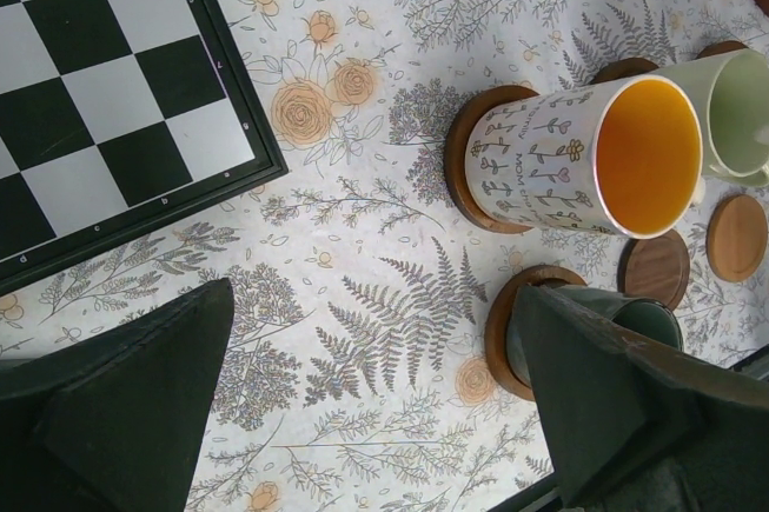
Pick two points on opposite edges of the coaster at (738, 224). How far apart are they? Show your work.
Physical size ≈ 8.7 cm
Edge pixels: (737, 197), (737, 281)
Size in pixels = 281 - 197 = 84 px
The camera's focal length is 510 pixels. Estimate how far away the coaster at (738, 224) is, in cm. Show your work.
Depth = focal length × physical size / size in pixels = 510 × 8.7 / 84 = 52.8 cm
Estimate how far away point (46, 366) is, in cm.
8.3
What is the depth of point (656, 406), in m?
0.077
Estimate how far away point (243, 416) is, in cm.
31.7
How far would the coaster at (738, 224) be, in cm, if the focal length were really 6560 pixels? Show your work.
Depth = focal length × physical size / size in pixels = 6560 × 8.7 / 84 = 679.4 cm
